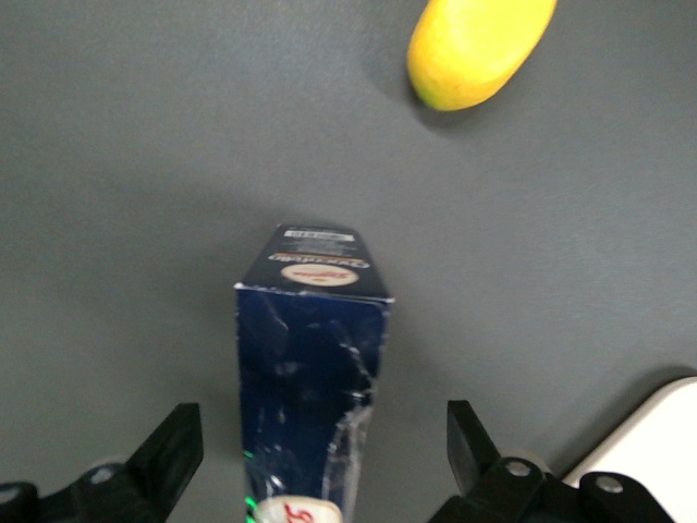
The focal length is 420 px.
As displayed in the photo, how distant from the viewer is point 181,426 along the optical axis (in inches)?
5.20

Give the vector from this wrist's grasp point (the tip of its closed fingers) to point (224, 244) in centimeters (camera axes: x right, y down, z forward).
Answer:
(-6.4, -6.6, 9.0)

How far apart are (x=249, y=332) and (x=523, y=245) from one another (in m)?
0.198

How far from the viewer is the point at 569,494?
0.100 meters

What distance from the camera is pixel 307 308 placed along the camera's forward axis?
0.377ft

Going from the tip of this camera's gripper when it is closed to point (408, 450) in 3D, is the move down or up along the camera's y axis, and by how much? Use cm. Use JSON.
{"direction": "down", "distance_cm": 7.8}

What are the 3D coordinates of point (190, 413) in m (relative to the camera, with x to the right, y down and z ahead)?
(-0.054, 0.049, 0.140)

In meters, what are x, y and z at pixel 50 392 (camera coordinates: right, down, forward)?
(-0.202, 0.084, 0.281)

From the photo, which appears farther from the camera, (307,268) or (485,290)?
(485,290)

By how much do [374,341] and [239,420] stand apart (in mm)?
201

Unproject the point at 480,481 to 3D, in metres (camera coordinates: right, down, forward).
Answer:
(0.030, 0.050, 0.098)

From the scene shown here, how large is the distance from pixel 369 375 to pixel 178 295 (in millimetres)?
182

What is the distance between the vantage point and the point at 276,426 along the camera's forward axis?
0.127 metres

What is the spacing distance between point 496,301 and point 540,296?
0.029 m

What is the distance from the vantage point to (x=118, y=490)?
0.314 feet

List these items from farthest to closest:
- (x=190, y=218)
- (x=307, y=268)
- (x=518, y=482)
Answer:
(x=190, y=218) → (x=307, y=268) → (x=518, y=482)

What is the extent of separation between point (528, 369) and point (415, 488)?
121 mm

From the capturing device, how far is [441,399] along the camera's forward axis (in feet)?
0.944

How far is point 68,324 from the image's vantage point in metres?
0.269

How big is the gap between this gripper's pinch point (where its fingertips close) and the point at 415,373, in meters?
0.133

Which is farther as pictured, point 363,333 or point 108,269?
point 108,269

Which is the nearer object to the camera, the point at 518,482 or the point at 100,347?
the point at 518,482

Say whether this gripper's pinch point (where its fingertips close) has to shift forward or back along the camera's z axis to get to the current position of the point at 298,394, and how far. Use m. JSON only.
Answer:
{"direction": "back", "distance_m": 0.040}

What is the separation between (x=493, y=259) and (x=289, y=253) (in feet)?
0.499

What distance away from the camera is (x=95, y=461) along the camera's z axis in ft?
0.964

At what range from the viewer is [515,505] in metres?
0.088

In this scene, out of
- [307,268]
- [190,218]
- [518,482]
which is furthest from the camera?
[190,218]
